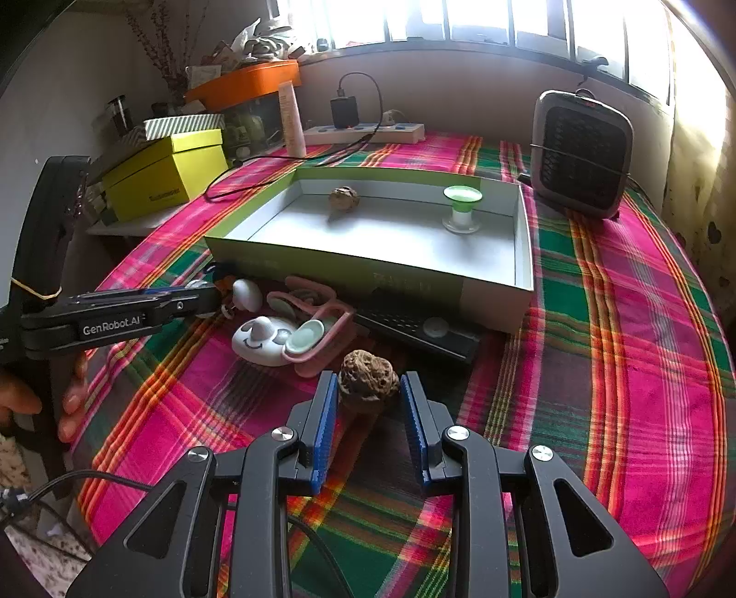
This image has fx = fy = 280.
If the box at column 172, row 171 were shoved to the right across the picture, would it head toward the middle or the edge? the middle
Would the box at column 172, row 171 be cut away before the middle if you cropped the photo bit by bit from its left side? yes
